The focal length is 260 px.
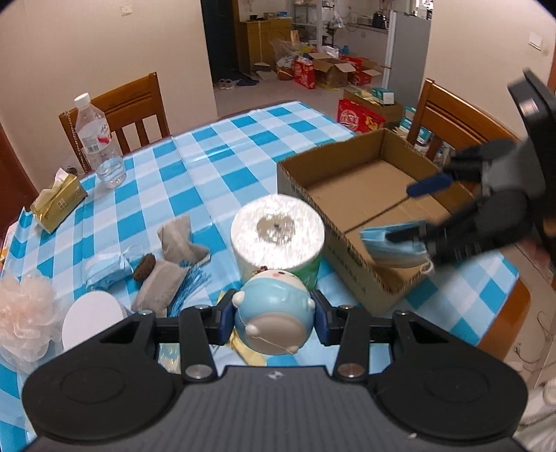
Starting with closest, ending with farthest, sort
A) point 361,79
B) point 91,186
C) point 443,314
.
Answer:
point 443,314, point 91,186, point 361,79

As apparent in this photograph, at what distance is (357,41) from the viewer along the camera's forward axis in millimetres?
3474

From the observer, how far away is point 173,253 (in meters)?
0.347

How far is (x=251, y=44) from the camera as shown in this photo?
2.941 m

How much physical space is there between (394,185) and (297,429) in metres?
0.463

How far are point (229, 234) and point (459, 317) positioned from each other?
14.43 inches

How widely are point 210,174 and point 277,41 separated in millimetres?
3625

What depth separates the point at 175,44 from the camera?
1465mm

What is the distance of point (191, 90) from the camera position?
1.814 m

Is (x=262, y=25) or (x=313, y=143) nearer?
(x=313, y=143)

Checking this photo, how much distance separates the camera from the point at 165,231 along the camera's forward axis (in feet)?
1.182

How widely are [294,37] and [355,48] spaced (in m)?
1.258

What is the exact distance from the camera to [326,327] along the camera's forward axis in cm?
10.5

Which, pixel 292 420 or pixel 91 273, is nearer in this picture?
pixel 292 420

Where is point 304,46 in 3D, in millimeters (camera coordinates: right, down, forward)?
(430, -2765, 3094)

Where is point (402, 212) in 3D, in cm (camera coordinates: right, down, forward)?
(21.1, -3.4, 39.2)

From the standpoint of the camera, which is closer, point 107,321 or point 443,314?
point 107,321

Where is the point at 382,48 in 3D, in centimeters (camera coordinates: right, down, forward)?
(175.2, -301.8, 316.7)

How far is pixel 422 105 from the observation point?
642mm

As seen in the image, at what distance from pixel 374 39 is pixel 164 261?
4735 mm

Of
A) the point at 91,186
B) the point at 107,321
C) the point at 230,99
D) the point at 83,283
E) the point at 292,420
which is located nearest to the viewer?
the point at 292,420

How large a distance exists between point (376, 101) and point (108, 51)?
2.044 m

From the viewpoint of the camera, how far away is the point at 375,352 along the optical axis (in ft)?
0.885
